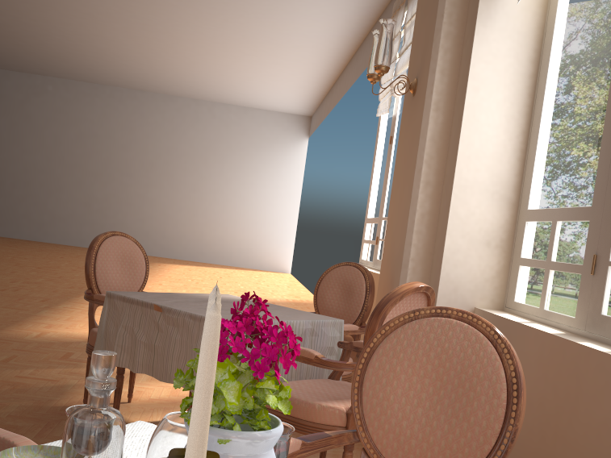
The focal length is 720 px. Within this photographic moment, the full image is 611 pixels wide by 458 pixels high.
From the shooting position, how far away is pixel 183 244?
704 inches

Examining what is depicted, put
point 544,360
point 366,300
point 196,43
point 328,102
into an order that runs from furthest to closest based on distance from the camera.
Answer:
point 328,102
point 196,43
point 366,300
point 544,360

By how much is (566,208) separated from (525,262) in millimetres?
426

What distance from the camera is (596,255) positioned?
2.75 metres

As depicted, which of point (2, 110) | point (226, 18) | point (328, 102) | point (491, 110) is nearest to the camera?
point (491, 110)

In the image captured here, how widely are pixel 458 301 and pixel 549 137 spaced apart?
91 centimetres

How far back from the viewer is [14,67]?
668 inches

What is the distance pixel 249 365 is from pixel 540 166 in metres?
3.03

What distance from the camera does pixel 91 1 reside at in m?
10.6

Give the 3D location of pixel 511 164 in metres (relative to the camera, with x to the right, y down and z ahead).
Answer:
(1.03, -0.32, 3.60)

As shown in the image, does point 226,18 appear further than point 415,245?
Yes

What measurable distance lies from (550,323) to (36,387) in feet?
9.06

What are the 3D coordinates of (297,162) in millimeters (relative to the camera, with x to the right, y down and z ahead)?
(-202, -1671, 18141)

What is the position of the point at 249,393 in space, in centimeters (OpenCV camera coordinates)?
(-5, 16, 70)

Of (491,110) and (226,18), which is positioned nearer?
(491,110)

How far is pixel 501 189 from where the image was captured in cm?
360

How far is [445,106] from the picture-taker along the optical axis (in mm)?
3756

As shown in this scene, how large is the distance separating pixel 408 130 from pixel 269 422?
3471 mm

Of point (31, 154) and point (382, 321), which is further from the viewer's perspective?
point (31, 154)

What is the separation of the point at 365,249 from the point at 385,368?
6.15 m

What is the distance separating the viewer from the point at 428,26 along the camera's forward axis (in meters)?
3.94

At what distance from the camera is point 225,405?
661 millimetres

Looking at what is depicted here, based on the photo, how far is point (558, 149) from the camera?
3.26 metres
